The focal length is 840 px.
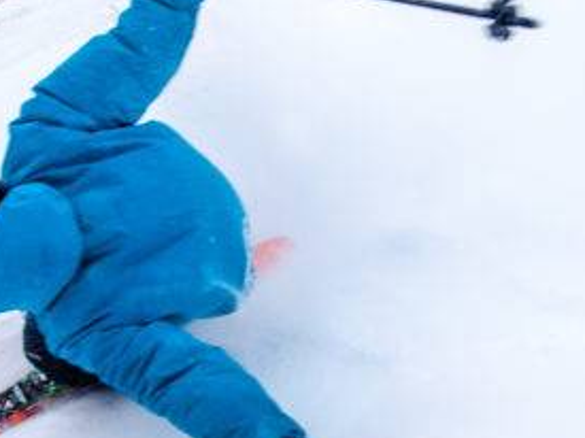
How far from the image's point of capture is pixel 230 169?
3.73 meters

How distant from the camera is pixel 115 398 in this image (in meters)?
2.99

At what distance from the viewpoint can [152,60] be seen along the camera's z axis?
2.99 meters

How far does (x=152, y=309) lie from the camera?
2383 mm

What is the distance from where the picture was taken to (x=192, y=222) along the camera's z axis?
254 centimetres

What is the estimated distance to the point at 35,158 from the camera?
2.64 metres

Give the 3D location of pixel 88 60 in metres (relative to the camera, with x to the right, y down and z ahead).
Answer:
(-0.65, -0.51, 2.87)

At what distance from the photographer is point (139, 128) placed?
2.77m

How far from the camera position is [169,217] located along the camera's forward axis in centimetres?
251

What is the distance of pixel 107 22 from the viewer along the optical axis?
613 cm
